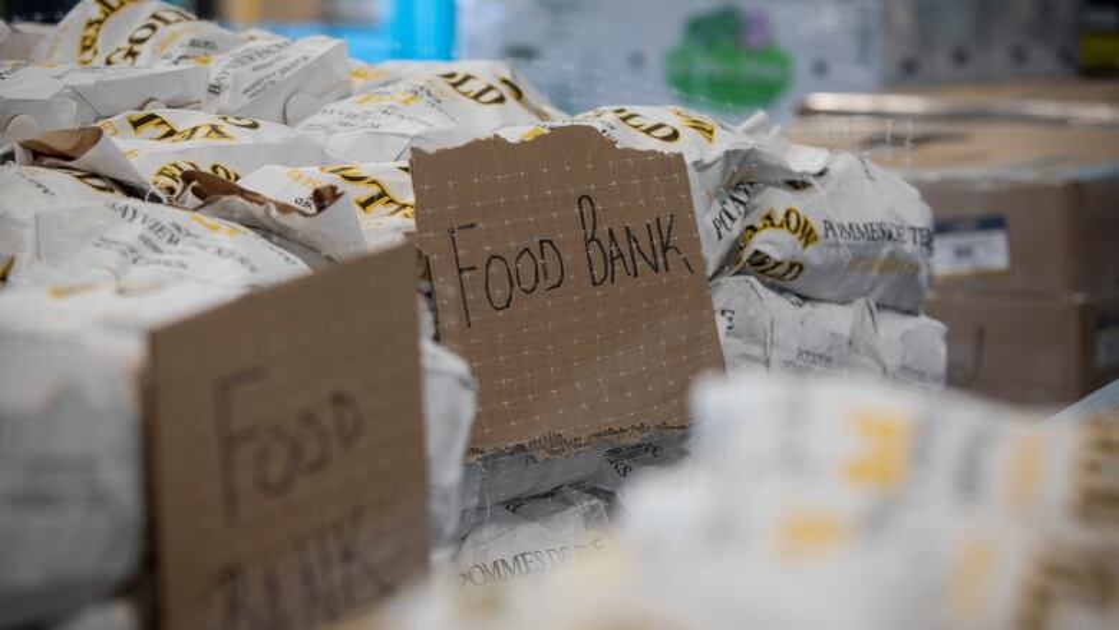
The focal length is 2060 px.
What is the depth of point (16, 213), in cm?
171.9
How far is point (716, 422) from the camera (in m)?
1.32
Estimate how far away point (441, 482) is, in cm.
154.9
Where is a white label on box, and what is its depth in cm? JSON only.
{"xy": [971, 247], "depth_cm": 266.3}
